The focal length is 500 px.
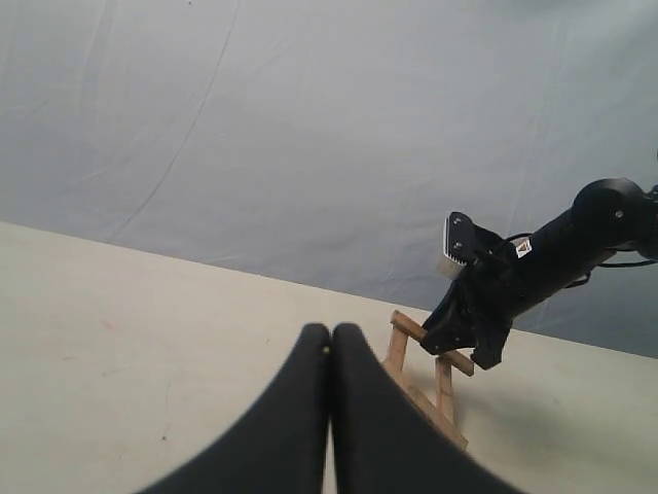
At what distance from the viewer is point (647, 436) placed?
0.652 m

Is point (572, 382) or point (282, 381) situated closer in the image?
point (282, 381)

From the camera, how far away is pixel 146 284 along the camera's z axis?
60.2cm

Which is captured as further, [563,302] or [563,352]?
[563,302]

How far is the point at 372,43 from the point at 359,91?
0.234 ft

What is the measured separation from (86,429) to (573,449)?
0.503 meters

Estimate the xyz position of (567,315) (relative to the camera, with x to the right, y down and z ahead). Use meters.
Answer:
(0.495, 0.188, 1.054)

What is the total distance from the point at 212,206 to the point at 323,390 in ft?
2.385

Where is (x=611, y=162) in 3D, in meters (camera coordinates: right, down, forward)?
(0.525, -0.115, 0.945)

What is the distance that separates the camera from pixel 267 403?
8.1 centimetres

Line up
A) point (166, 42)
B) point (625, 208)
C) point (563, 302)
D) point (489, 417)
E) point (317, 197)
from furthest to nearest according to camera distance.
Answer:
point (563, 302) → point (317, 197) → point (166, 42) → point (489, 417) → point (625, 208)

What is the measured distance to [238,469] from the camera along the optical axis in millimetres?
62

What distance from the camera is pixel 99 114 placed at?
0.712 meters

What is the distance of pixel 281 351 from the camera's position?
1.853 ft

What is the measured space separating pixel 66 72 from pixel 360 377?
2.399ft

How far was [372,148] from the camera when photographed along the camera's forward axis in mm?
826

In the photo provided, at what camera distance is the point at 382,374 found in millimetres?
93

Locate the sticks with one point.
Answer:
(444,384)
